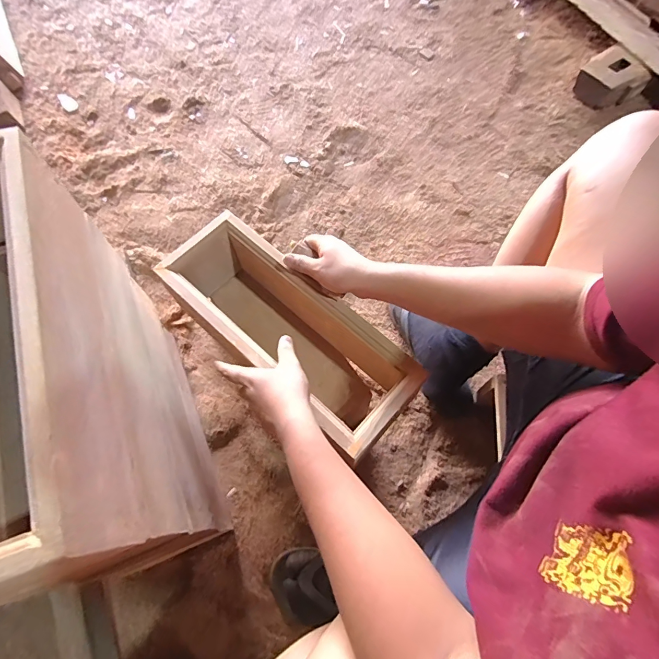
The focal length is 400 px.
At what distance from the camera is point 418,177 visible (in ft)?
3.27

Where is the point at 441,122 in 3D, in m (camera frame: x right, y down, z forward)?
(0.295, -0.544, 1.057)

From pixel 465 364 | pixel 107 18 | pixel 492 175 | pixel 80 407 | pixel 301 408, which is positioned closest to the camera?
pixel 80 407

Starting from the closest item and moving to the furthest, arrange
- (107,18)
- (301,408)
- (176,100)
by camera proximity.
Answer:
(301,408) → (176,100) → (107,18)

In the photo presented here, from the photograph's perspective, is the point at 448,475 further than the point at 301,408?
Yes

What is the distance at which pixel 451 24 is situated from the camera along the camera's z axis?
47.13 inches

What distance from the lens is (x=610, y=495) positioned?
23.7 cm

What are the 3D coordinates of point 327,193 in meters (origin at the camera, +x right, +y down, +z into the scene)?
(-0.006, -0.331, 0.977)

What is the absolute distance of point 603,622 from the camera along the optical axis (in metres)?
0.20

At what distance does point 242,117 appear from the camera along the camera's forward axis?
1.08m

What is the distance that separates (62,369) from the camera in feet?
1.03

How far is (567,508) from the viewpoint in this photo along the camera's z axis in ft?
0.92

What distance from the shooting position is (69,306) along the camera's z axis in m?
0.36

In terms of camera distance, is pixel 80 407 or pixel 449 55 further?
pixel 449 55

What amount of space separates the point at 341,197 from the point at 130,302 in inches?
22.99

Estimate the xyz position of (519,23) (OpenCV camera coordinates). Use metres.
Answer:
(0.548, -0.882, 1.158)

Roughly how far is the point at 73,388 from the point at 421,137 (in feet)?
3.29

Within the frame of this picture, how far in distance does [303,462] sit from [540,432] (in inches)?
8.56

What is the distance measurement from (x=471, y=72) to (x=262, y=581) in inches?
52.12

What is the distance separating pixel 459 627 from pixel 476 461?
0.45 metres

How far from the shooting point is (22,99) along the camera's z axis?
3.489 ft

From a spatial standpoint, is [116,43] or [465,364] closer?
[465,364]

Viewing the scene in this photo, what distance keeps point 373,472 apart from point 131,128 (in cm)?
103.5
